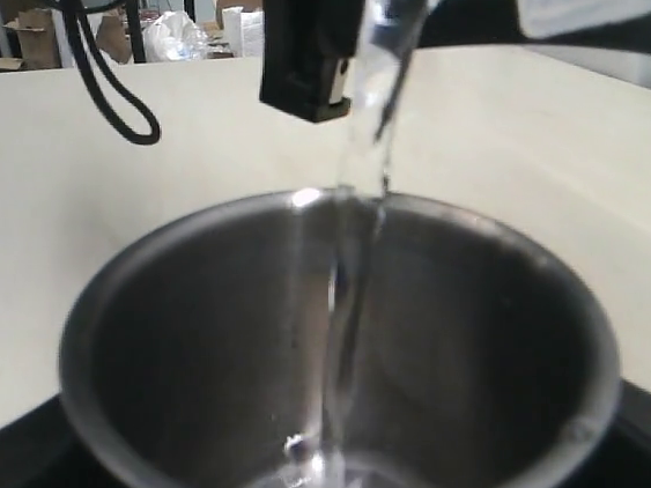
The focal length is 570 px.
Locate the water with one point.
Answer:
[345, 326]

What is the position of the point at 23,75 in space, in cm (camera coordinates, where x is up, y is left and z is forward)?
(14.5, 25.9, 48.4)

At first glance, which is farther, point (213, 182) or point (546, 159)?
point (546, 159)

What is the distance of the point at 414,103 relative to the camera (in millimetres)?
432

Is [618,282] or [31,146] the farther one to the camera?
[31,146]

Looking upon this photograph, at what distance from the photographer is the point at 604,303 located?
0.711ft

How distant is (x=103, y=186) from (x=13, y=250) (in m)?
0.07

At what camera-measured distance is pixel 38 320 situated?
0.660 feet

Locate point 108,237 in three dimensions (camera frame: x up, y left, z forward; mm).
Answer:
(3, 97, 252)

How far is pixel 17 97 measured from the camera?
0.43 meters

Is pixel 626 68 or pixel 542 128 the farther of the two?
pixel 626 68

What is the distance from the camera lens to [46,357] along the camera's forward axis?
18.5cm

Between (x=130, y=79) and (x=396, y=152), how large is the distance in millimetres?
263

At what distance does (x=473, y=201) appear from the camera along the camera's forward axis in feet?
0.94

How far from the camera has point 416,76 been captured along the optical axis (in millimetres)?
500

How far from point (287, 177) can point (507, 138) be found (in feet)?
0.50

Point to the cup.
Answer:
(172, 361)

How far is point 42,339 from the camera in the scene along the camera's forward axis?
193 mm

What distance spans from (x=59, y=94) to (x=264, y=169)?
0.23 m
